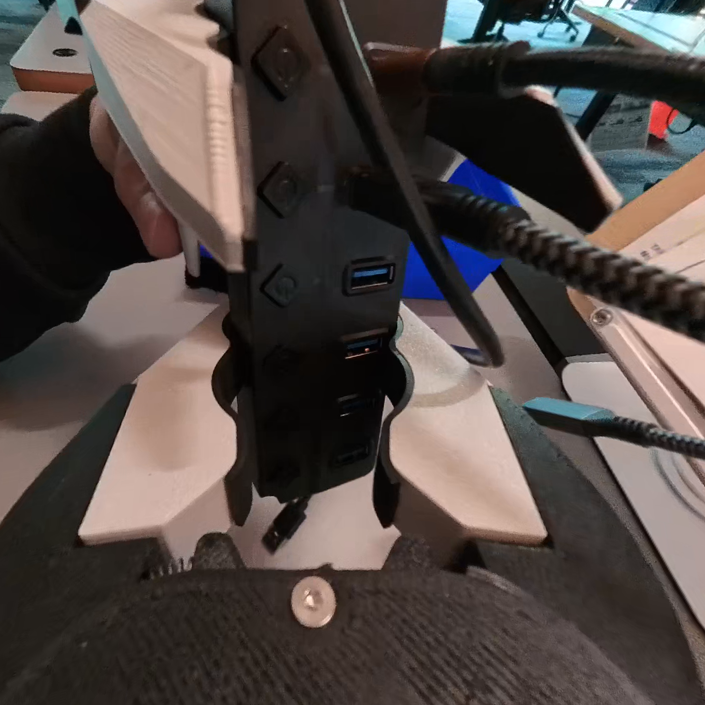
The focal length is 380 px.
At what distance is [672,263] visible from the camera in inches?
10.76

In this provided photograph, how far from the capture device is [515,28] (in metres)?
4.161

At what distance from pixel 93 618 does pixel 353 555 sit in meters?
0.237

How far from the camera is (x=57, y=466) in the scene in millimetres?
67

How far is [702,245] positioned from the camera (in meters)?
0.266

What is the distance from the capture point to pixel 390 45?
75 millimetres

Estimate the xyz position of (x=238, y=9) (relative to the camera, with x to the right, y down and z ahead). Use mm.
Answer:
(-19, -56, 58)

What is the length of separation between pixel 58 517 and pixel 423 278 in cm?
35.7

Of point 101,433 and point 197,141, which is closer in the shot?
point 197,141

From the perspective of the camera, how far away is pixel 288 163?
0.247 feet

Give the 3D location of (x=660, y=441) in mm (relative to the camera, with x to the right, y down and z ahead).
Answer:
(93, 27, 129)

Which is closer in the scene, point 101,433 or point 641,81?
point 641,81

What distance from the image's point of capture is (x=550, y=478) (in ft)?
0.247

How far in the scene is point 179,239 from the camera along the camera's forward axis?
13.0 cm

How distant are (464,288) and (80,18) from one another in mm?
87

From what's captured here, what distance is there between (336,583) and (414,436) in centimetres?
3.4

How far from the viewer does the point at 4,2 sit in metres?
2.350

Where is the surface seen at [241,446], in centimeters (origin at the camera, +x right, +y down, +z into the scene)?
(-2.2, 1.9, 7.5)

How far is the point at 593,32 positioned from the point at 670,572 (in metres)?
2.255

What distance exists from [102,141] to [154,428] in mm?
136
